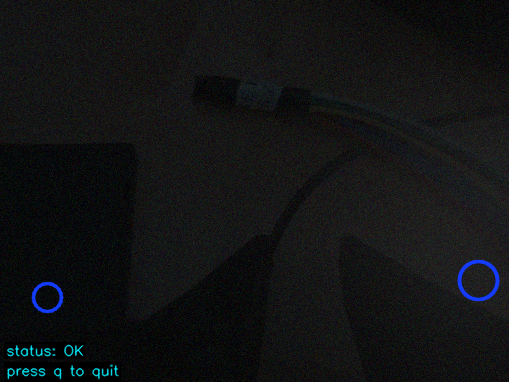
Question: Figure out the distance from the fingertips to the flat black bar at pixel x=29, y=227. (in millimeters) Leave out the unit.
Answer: 82

